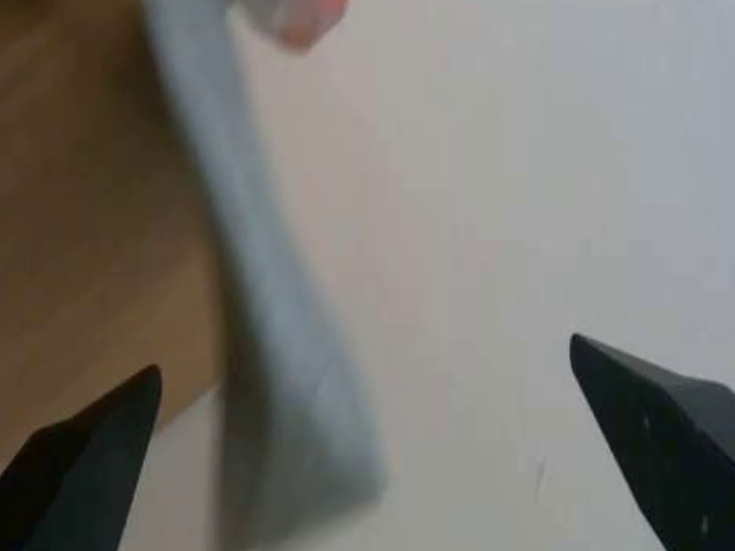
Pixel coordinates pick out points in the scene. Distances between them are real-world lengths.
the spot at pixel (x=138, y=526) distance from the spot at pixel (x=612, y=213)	431 mm
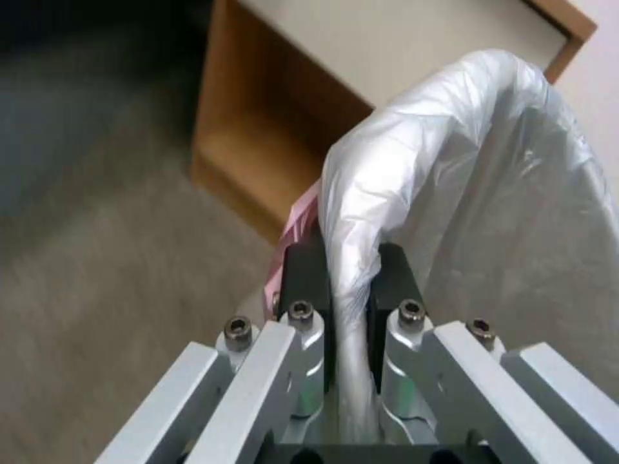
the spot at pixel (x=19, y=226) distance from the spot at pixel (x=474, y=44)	597 mm
